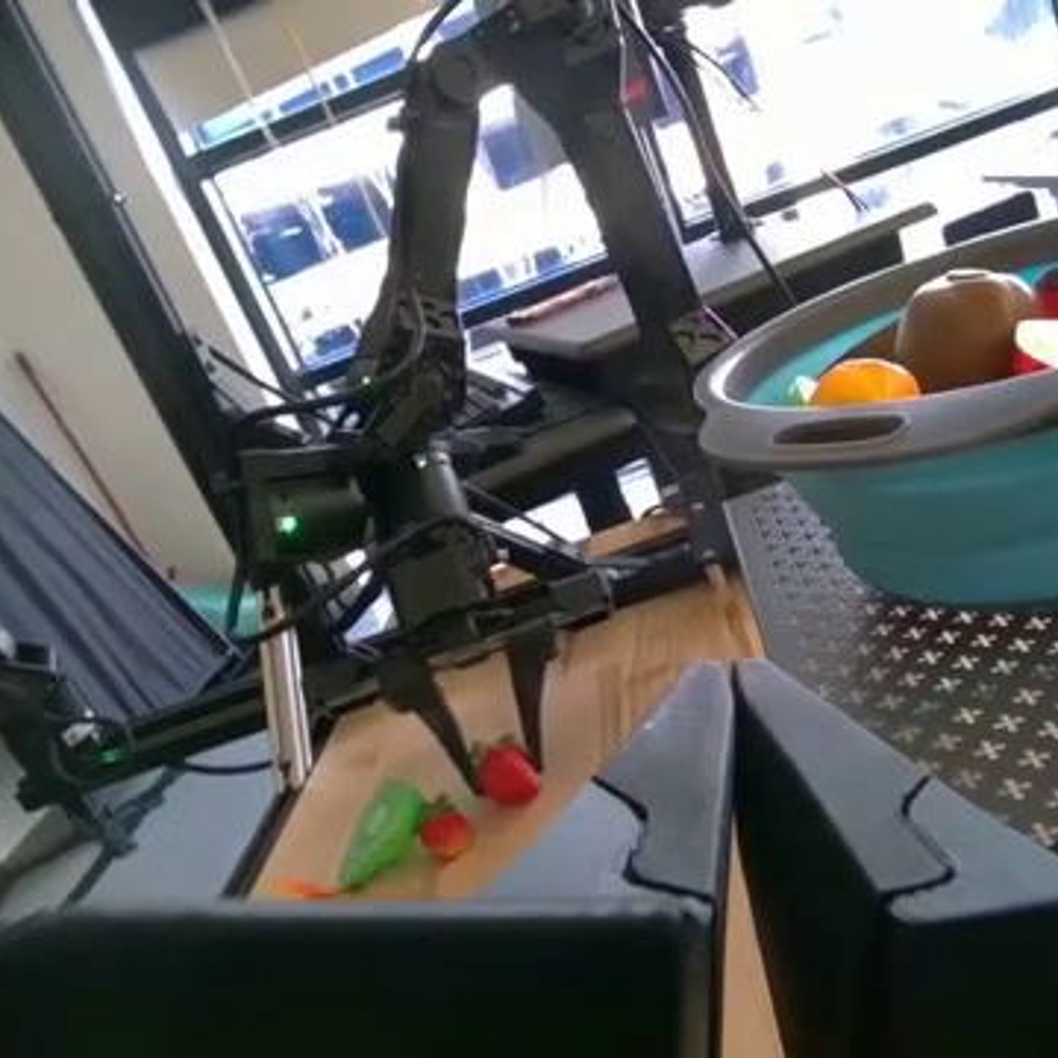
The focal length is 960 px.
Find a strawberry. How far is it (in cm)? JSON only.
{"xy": [509, 780], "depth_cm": 52.8}
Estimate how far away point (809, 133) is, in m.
3.388
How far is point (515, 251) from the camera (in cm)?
332.6
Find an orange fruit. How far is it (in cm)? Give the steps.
Location: (871, 380)
Opposite edges: (818, 382), (915, 382)
Size in the image = 915 - 818 = 97 px
Physical size ≈ 2.4 cm
Depth = focal length * physical size / size in the image = 960 * 2.4 / 97 = 23.8 cm
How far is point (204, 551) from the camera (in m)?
3.430
